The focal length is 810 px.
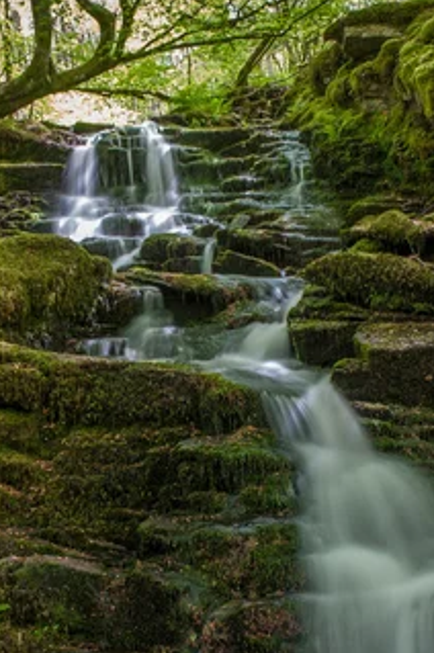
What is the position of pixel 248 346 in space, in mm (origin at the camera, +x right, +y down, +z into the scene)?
(334, 221, 8622)

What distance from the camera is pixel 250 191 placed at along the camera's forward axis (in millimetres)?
14277

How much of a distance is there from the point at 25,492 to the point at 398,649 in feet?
8.90

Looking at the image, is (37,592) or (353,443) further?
(353,443)

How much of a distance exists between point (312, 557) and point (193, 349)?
390cm

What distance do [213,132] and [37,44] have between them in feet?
18.3

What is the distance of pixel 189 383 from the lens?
257 inches

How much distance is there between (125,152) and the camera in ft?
50.3

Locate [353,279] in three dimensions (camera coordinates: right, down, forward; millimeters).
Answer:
(1427, -492, 8596)

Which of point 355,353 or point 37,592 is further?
point 355,353

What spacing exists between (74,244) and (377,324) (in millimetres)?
3498

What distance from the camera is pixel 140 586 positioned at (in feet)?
15.6

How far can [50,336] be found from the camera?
8.24 meters

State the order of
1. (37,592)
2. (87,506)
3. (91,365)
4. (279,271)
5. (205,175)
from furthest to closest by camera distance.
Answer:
(205,175) > (279,271) > (91,365) > (87,506) > (37,592)

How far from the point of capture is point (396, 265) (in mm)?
8618

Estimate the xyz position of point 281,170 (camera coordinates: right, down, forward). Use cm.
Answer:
(114, -277, 1454)

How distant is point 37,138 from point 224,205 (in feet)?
14.3

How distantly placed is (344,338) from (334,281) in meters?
0.96

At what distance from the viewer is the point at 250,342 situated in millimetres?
8672

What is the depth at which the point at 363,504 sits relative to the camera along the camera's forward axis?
227 inches

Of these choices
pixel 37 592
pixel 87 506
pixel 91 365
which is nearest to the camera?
pixel 37 592

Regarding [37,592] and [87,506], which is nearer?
[37,592]

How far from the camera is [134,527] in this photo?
214 inches
